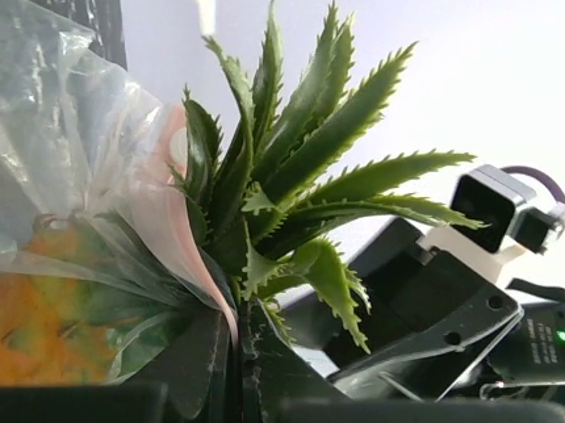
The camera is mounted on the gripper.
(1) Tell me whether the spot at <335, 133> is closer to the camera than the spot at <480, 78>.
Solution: yes
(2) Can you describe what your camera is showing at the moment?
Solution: A pineapple in a clear plastic bag is up close, with its spiky green crown sticking out past a pinkish strip on the bag. Black gripper parts are along the bottom, and other robotic equipment with a small camera-like device is on the right. The background is a plain pale surface.
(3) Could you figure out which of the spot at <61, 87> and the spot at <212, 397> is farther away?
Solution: the spot at <61, 87>
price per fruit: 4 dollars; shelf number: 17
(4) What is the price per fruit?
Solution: The price is 4 dollars per fruit.
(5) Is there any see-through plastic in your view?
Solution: Yes, there is clear plastic on the left side of the view.
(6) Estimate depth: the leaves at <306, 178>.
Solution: 5.3 inches
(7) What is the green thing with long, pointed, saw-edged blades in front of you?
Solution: It is the leafy crown of a pineapple.
